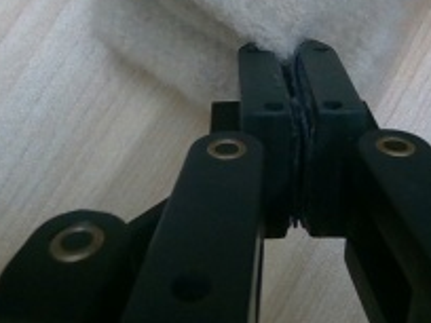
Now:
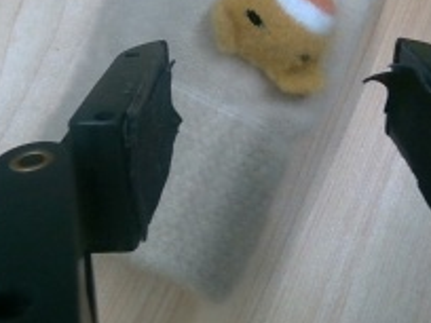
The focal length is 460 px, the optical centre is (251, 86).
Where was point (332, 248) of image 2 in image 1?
out of view
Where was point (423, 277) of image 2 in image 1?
out of view
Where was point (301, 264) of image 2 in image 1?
hidden
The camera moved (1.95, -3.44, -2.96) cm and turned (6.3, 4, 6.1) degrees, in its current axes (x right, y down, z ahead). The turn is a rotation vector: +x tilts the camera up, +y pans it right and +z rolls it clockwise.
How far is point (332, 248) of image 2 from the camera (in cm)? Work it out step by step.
In image 1: out of view, so can't triangulate
Depth by eye ≈ 16.6 cm
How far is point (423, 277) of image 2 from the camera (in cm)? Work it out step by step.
In image 1: out of view, so can't triangulate
Depth by eye ≈ 16.6 cm
